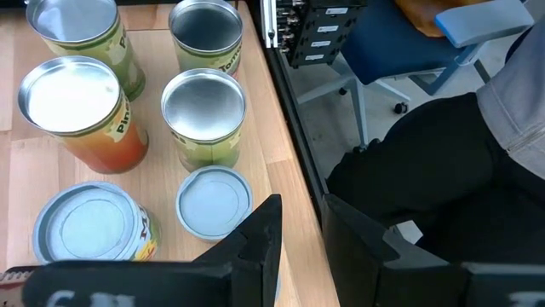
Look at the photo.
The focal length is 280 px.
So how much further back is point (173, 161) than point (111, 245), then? 10.8 centimetres
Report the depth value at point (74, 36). 22.2 centimetres
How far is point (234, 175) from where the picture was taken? 25.0 centimetres
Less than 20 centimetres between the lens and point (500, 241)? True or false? false
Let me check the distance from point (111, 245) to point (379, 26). 99.6 centimetres
